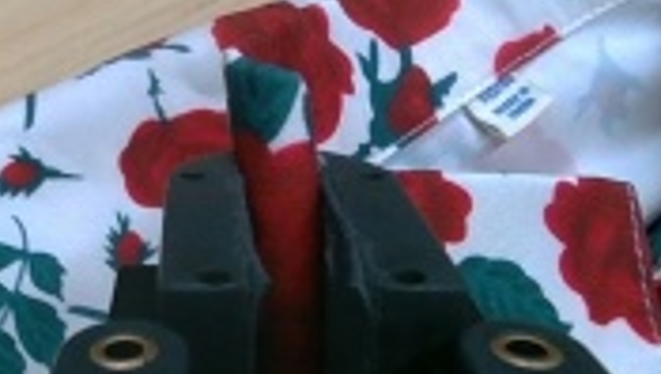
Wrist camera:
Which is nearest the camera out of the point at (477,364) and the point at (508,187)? the point at (477,364)
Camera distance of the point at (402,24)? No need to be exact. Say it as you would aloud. fourteen centimetres
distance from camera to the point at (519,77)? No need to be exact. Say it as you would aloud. fifteen centimetres
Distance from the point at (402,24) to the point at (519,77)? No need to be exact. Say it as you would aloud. two centimetres
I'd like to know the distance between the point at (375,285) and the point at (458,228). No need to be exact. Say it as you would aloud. four centimetres
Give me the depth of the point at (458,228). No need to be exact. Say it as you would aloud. twelve centimetres
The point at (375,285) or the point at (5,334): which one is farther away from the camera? the point at (5,334)
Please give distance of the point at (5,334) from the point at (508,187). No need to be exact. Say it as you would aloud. ten centimetres
